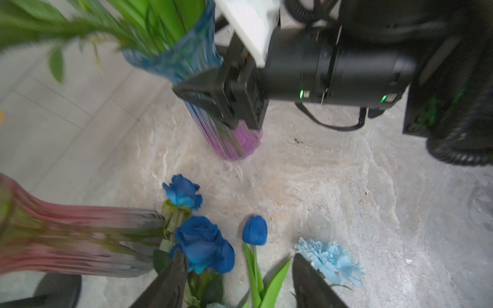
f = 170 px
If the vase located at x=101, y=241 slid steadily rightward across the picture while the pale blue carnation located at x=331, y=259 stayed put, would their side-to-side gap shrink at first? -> yes
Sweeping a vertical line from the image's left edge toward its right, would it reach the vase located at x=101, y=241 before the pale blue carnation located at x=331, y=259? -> yes
